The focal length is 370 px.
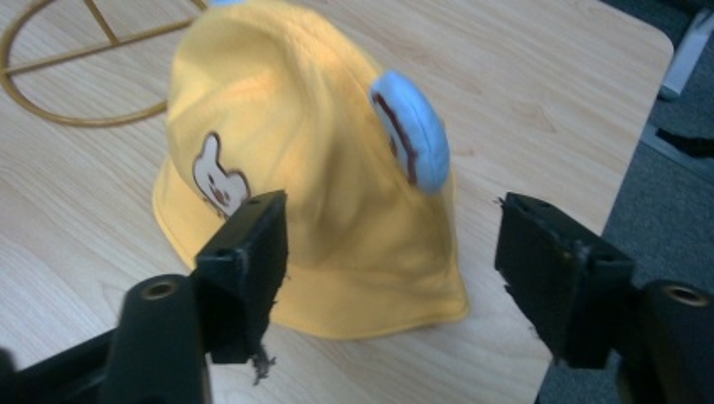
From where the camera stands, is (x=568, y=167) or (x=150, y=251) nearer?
(x=150, y=251)

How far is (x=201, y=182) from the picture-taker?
0.598 ft

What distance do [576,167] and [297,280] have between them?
23.5 cm

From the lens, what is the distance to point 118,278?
0.731 ft

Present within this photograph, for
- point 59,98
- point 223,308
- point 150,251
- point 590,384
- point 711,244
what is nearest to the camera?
point 223,308

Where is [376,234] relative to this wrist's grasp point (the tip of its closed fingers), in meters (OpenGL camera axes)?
(0.001, -0.009, -0.063)

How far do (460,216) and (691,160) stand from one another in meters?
1.27

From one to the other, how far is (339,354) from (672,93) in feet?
4.85

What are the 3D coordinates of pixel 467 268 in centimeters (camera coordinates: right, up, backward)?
(7.5, -4.5, -24.7)

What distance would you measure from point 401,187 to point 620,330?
0.10 metres

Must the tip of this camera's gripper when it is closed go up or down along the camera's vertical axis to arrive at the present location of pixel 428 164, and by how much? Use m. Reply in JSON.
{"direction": "up", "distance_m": 0.018}

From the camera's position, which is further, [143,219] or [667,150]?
[667,150]

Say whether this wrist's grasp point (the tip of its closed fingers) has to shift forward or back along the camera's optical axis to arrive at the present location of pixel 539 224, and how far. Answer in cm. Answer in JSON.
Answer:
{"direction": "back", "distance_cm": 3.2}

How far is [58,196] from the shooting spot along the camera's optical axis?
240mm

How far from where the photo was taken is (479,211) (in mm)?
266

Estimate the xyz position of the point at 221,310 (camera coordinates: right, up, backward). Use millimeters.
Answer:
(-27, -22, -72)

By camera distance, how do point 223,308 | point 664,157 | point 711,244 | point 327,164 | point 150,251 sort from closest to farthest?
point 223,308 < point 327,164 < point 150,251 < point 711,244 < point 664,157

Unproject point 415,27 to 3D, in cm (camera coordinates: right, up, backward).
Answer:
(5.4, 16.1, -33.8)

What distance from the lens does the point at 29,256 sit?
0.22 meters

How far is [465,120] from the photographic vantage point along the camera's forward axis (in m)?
0.30

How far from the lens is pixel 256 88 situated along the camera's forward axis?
169 millimetres

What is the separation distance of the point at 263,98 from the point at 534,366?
222 mm

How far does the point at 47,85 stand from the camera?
10.81 inches

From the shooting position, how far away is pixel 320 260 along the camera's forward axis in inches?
7.57

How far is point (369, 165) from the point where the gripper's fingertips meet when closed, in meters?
0.04

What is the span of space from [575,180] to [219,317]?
0.29 m

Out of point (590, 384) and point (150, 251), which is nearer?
point (150, 251)
